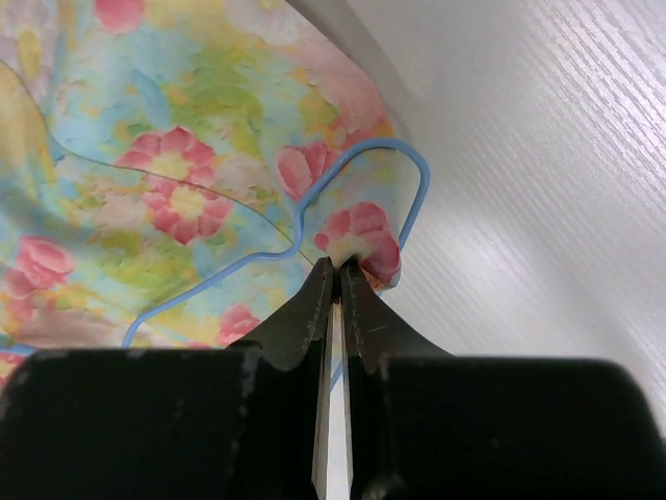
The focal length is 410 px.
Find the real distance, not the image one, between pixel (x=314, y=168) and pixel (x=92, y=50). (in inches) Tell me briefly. Roughly 4.5 in in a straight line.
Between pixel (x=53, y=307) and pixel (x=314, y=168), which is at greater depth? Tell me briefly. That would be pixel (x=53, y=307).
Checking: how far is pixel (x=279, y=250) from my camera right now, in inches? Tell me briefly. Roughly 8.9 in.
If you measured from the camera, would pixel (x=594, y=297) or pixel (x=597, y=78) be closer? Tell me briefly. The nearer one is pixel (x=597, y=78).
